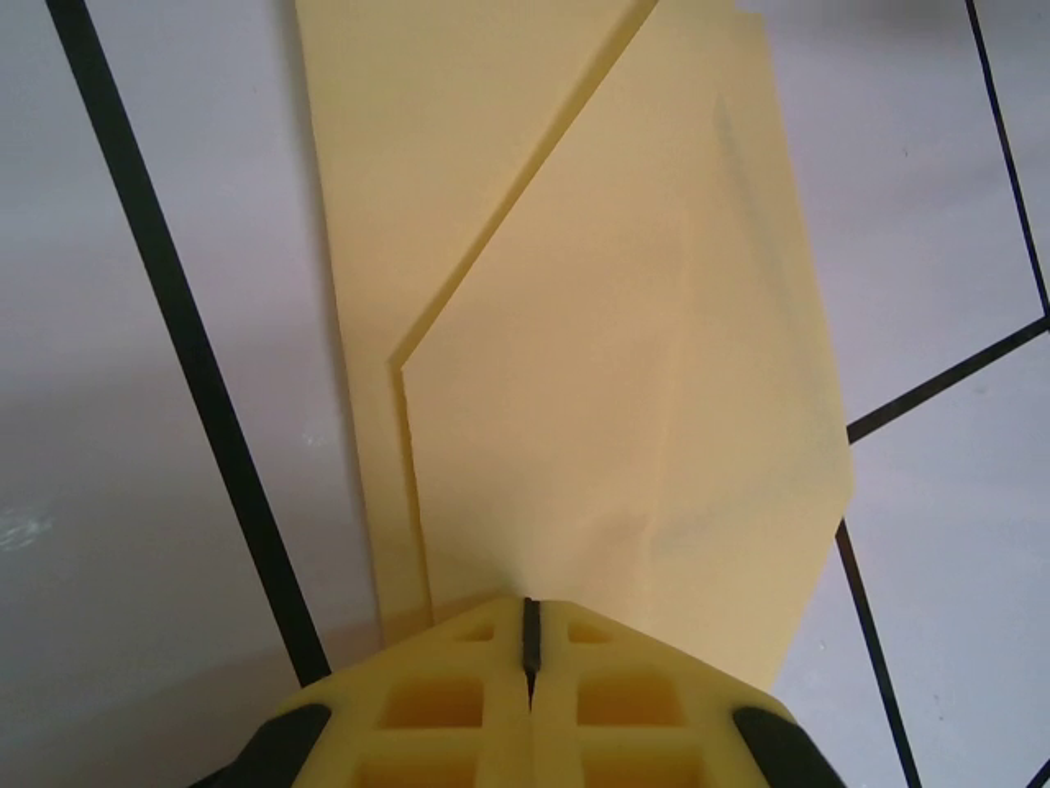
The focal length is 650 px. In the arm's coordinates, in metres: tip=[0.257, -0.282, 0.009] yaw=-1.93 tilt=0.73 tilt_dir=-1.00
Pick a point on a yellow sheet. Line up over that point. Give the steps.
Yellow sheet: at (596, 393)
Spot straight below the gripper: (519, 628)
Error right in the picture ≈ 0.013 m
Error up in the picture ≈ 0.037 m
Picture right, in the arm's axes = (cos(yaw), sin(yaw)) = (cos(-1.93), sin(-1.93)) = (-0.352, -0.936)
Picture up, in the arm's axes = (-sin(yaw), cos(yaw)) = (0.936, -0.352)
Move = error right * picture right + error up * picture up = 0.013 * (-0.352, -0.936) + 0.037 * (0.936, -0.352) = (0.030, -0.025) m
Goal = tip + move = (0.257, -0.282) + (0.030, -0.025) = (0.287, -0.307) m
Distance to move = sqrt(0.030^2 + (-0.025)^2) = 0.039 m
Lined up before the move (within 0.02 m)? 0.039 >= 0.02, so no
